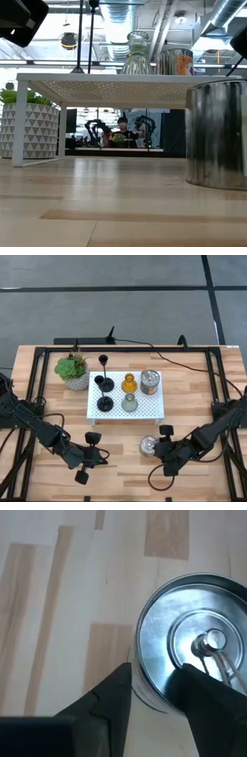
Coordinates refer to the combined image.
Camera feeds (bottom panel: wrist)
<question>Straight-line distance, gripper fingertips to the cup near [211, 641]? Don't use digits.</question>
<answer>thirty millimetres</answer>
